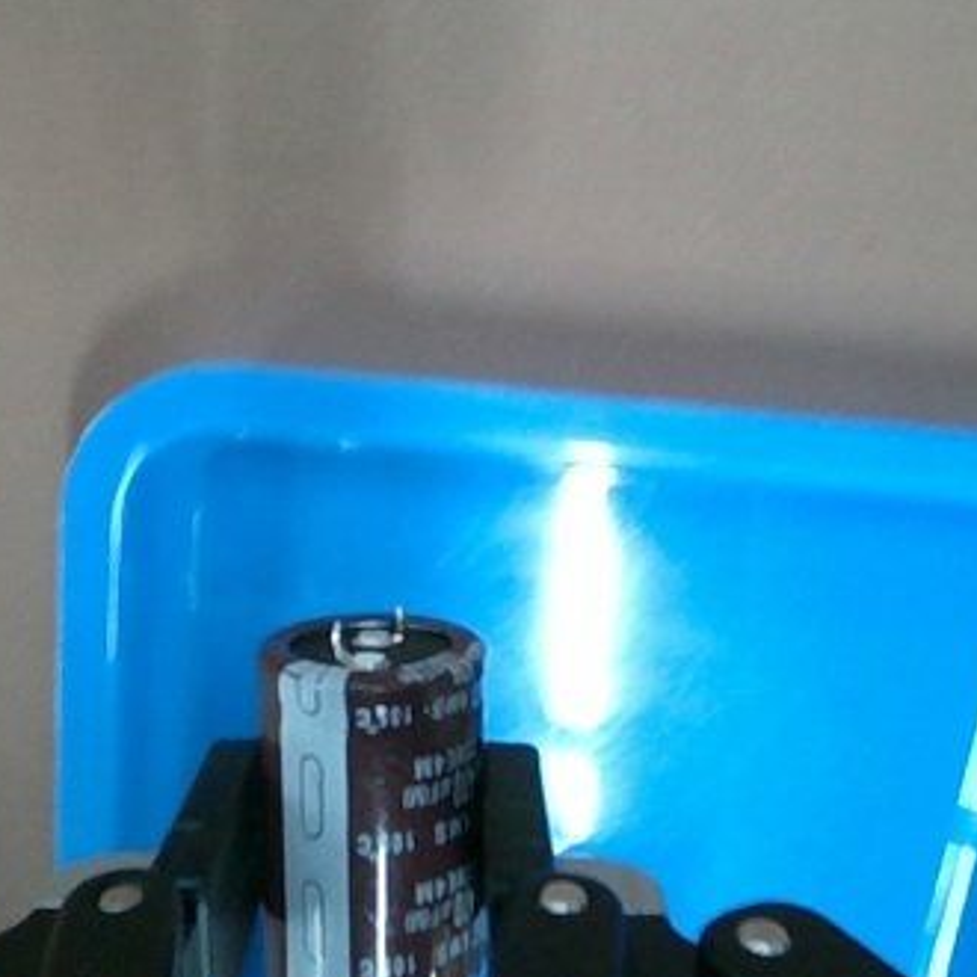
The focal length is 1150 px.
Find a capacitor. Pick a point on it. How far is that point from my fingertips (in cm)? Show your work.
Where the fingertips would meet: at (369, 852), depth ≈ 16.4 cm
Capacitor: at (368, 700), depth ≈ 13.5 cm
Ahead = object depth − fingertip depth = 13.5 − 16.4 = -2.9 cm
Right of the fingertips ≈ 0.2 cm
Down from the fingertips ≈ -2.9 cm
Distance = √(ahead² + right² + down²) = √((-2.9)² + 0.2² + (-2.9)²) = 4.1 cm
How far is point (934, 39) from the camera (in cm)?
25.8
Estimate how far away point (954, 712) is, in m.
0.299
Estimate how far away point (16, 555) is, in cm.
28.6
